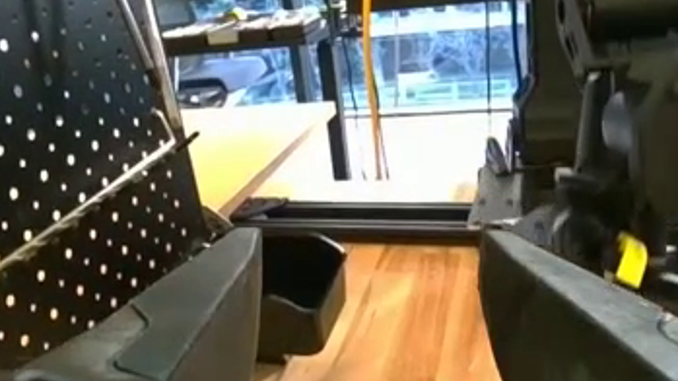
Query: Out of the spot at (395, 296) and the spot at (135, 8), which one is the farther away?
Result: the spot at (395, 296)
Query: Out of the spot at (364, 220) and the spot at (412, 317), which one is the farther away?
Result: the spot at (364, 220)
Query: Out of the spot at (461, 253) and the spot at (32, 137), which one is the farther away?
Result: the spot at (461, 253)
Query: Give an estimate of the distance between the spot at (135, 8) and the spot at (461, 253).
Result: 43.6 centimetres
